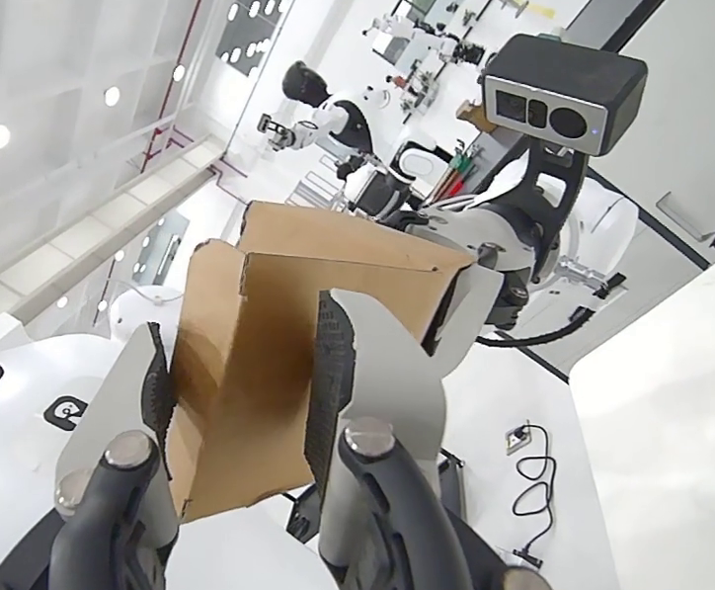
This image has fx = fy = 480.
How far off is the cardboard at <350, 266> from whoever took this picture in centimeters?
Answer: 14 cm
Please report the distance between the lens and the surface at <335, 525>. I need it in centimeters.
Answer: 8 cm
Is it the case that the surface at <706, 500> lies farther from the camera than the surface at <707, 99>? Answer yes or no.
Answer: no
Estimate depth: the surface at <223, 405>. I need it in centimeters.
Answer: 12 cm
need distance the surface at <707, 99> to the cardboard at <350, 266>
I need it in centimeters.
Answer: 95 cm
I need the actual distance from the surface at <223, 405> to the surface at <706, 500>, not the on-screen one. I need it in centimeters.
Answer: 54 cm
The surface at <100, 379> from the surface at <39, 554>, distance in centimeters?
Answer: 36 cm
Depth estimate for the surface at <320, 15>, please. I need it in centimeters.
Answer: 674 cm
